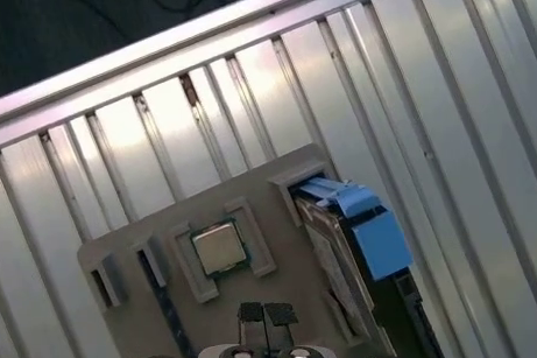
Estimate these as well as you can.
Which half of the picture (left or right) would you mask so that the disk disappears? right
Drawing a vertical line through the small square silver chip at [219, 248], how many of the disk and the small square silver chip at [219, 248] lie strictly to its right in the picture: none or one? one
